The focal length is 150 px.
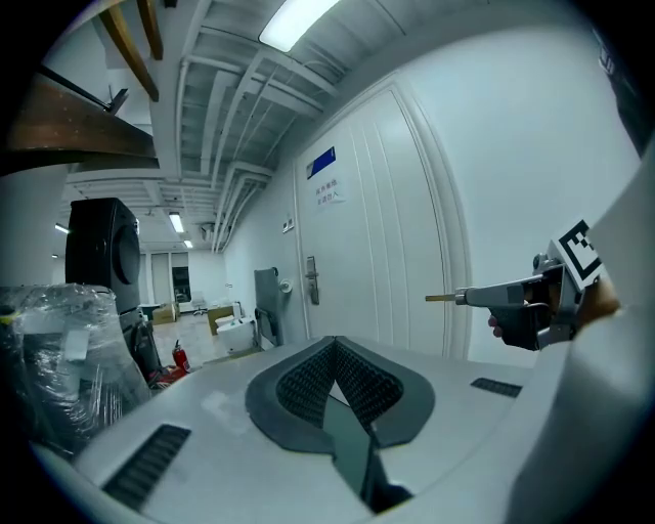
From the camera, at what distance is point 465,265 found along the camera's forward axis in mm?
444

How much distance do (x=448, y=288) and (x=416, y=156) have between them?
21.97 inches

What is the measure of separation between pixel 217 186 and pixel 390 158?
242.9cm

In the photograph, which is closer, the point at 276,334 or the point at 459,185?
the point at 459,185

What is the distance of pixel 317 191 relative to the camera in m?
0.99

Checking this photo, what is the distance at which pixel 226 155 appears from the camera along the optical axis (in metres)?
1.40

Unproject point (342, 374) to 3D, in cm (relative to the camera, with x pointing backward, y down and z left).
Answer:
(-9.3, 7.8, -0.8)

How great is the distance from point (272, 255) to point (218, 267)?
12.698 feet

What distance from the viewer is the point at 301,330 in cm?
126.8

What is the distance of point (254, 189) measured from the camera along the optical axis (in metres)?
1.82

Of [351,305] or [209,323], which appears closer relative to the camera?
[351,305]

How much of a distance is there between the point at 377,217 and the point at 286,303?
3.890 ft

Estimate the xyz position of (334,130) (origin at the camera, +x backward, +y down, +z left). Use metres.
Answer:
(-0.861, -0.884, -0.022)

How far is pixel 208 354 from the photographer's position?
85.36 inches

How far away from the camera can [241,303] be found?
3159mm

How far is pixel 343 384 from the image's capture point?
90 millimetres

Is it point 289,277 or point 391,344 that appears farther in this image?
point 289,277
